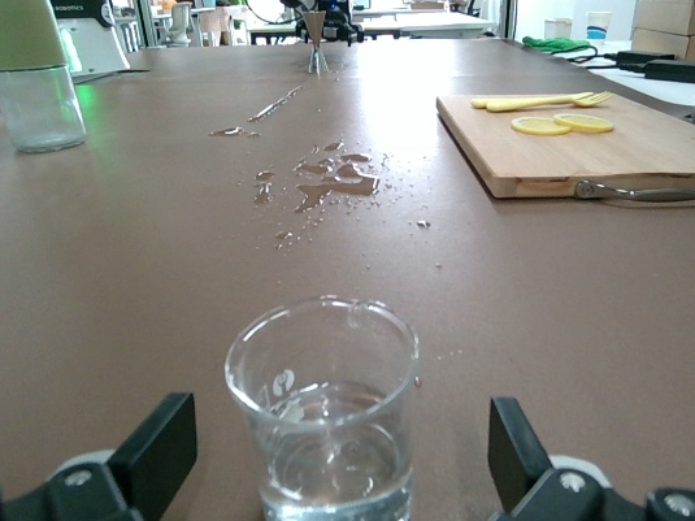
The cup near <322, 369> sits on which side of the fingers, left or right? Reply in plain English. Relative to my fingers, the cup near <322, 369> is on my left.
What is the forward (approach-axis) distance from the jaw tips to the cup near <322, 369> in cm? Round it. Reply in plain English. The fingertips would draw level with the cup near <322, 369> after a forward move of 4 centimeters.
